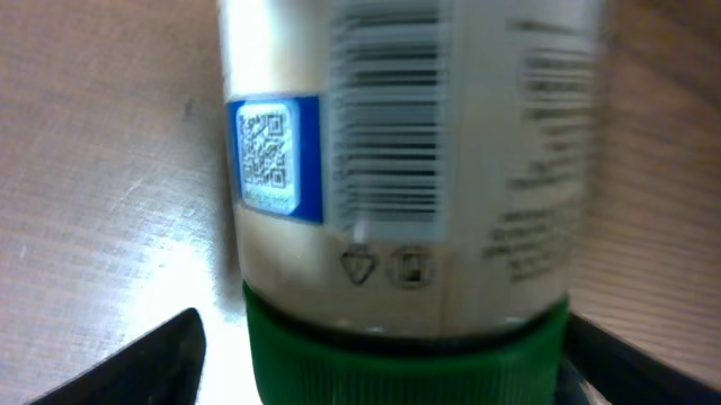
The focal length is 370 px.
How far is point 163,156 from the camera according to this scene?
0.339ft

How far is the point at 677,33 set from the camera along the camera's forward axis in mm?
113

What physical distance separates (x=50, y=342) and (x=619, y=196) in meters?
0.187

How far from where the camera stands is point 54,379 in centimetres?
11.2

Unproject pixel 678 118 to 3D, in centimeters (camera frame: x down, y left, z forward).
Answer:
(-2.7, -10.5, 11.9)

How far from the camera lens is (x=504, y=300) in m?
0.061

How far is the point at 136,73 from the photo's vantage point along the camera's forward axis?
0.098 m

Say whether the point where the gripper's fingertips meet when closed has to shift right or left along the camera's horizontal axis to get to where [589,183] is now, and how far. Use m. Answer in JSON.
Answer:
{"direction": "right", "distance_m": 0.077}

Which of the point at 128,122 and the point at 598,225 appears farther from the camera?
the point at 598,225

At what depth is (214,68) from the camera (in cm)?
10.0

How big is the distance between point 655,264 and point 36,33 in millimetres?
203

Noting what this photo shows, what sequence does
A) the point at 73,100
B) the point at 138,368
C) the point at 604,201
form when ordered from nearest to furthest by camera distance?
the point at 138,368, the point at 73,100, the point at 604,201

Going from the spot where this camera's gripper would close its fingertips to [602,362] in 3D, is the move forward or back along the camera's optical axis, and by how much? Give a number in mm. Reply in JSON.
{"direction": "back", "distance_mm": 33}

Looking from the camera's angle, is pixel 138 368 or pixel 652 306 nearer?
pixel 138 368

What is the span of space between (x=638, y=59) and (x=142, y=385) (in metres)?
0.155

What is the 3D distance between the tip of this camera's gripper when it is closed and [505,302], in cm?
4.5

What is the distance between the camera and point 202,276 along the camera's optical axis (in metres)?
0.111

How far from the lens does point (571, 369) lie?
0.069 meters

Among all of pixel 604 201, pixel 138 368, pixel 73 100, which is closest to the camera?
pixel 138 368

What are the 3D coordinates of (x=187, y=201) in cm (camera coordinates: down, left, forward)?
(0.0, 4.9, 10.6)

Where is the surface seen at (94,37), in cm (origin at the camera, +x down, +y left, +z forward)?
(-4.3, 6.9, 9.5)

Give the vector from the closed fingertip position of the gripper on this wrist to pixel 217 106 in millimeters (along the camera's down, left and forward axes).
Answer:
(-61, 39, 7)

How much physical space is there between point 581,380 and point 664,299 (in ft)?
0.315

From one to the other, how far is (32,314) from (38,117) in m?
0.058

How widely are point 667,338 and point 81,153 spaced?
20.6cm

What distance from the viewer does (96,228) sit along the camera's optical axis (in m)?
0.105
